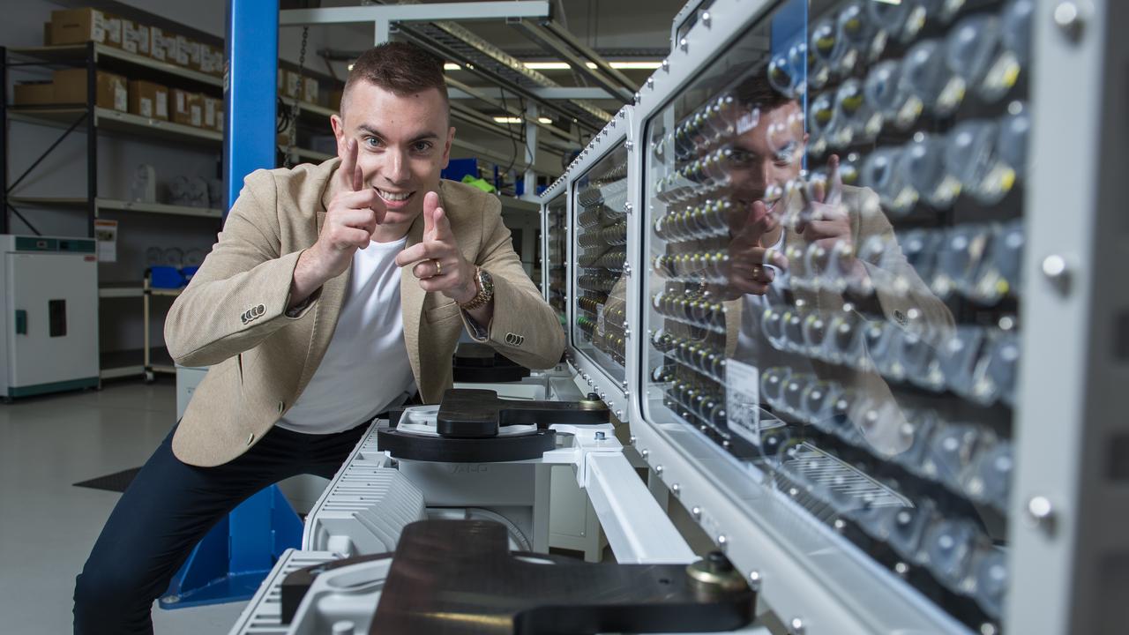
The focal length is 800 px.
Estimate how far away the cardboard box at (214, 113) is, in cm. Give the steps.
Opposite edges: (213, 97), (213, 130)
Real size ≈ 24.3 cm
Size in the image = 130 − 97 = 33 px
Distance = focal length × real size / size in the image = 800 × 24.3 / 33 = 589.1 cm
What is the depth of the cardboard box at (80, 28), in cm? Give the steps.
Opposite edges: (45, 27), (107, 24)
Real size ≈ 40.4 cm
Size in the image = √((107 − 45)² + (27 − 24)²) = 62 px
Distance = focal length × real size / size in the image = 800 × 40.4 / 62 = 521.3 cm
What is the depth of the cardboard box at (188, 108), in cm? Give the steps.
Opposite edges: (186, 91), (186, 125)
Real size ≈ 24.5 cm
Size in the image = 125 − 91 = 34 px
Distance = focal length × real size / size in the image = 800 × 24.5 / 34 = 576.5 cm
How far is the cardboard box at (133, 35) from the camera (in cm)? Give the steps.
Opposite edges: (135, 22), (135, 53)
Real size ≈ 21.2 cm
Size in the image = 53 − 22 = 31 px
Distance = focal length × real size / size in the image = 800 × 21.2 / 31 = 547.1 cm
